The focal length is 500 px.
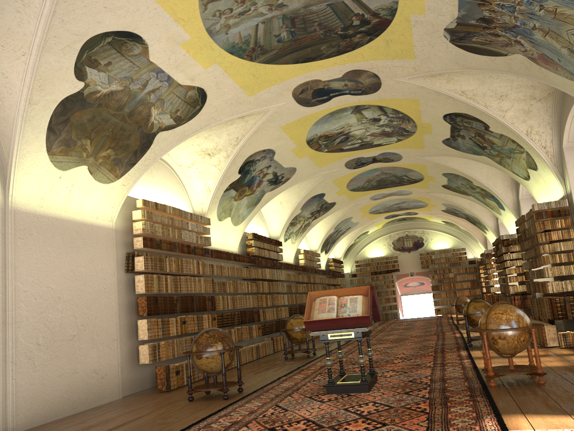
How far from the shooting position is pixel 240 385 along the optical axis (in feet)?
35.3

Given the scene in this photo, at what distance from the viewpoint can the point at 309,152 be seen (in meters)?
18.3

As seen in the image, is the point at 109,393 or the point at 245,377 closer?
the point at 109,393

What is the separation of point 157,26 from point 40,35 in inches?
82.3

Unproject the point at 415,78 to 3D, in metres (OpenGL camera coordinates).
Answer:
(3.31, 3.80, -12.86)

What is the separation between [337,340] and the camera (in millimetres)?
9409

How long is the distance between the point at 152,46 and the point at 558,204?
1096 cm

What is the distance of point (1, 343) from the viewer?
8791mm

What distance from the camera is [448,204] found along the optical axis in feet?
97.7

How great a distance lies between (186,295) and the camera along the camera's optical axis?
15485mm

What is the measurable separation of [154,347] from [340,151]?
10.6m

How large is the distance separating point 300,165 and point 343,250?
20360mm

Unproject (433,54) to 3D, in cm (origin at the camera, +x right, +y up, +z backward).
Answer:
(333, 391, -1135)

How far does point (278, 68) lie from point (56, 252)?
6.56 metres

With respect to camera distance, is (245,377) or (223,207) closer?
(245,377)

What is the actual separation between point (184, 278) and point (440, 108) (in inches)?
351

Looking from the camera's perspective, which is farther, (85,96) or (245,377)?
(245,377)

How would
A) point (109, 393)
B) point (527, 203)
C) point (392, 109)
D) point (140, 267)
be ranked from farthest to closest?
1. point (527, 203)
2. point (392, 109)
3. point (140, 267)
4. point (109, 393)

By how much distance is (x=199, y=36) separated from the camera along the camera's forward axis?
10004mm

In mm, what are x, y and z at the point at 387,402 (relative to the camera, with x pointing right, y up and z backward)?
(1638, -2897, -8135)

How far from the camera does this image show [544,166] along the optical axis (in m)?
14.1

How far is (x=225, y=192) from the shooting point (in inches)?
666

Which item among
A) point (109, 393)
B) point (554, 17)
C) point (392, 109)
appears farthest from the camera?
point (392, 109)
